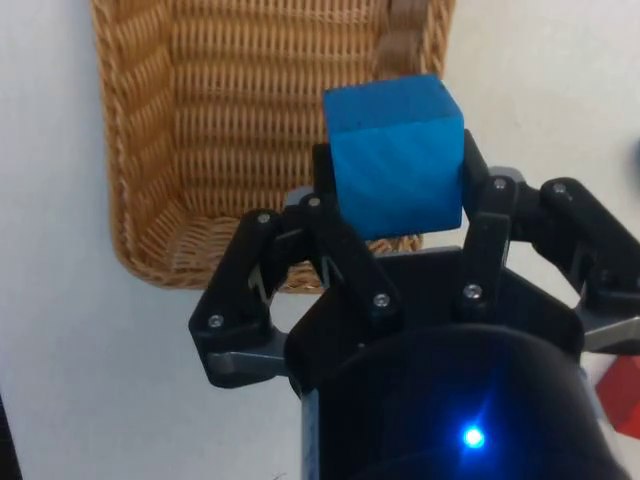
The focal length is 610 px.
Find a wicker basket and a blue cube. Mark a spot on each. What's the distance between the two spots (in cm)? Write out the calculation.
Wicker basket: at (214, 84), depth ≈ 38.0 cm
Blue cube: at (396, 130), depth ≈ 19.4 cm
Difference in the image plane ≈ 11.2 cm
Depth difference = 38.0 - 19.4 = 18.6 cm
Straight-line distance = √(difference in the image plane² + depth difference²) = √(11.2² + 18.6²) = 21.7 cm
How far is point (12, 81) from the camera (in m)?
0.394
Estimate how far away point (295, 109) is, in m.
0.386
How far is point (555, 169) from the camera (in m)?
0.426
